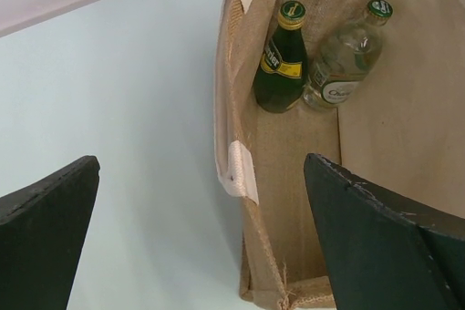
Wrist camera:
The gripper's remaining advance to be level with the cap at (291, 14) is 22.5 centimetres.
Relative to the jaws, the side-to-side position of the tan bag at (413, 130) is 22.3 centimetres to the right.
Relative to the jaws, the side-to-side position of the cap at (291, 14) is 8.9 centimetres to the right.
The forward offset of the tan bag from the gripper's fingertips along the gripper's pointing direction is 14.6 centimetres.
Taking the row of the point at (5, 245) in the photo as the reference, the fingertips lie above it.
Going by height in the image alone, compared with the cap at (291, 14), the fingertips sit lower.
